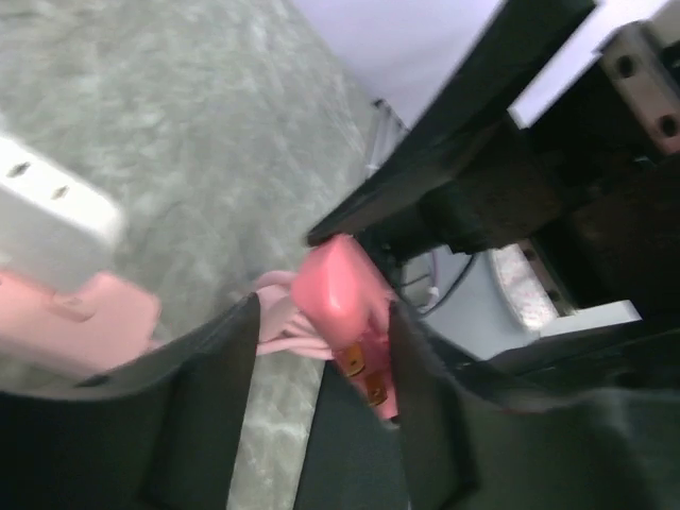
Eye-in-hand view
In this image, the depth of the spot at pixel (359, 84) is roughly 24.5 inches.
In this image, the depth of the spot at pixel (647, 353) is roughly 4.4 inches.
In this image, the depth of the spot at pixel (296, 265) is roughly 13.9 inches.
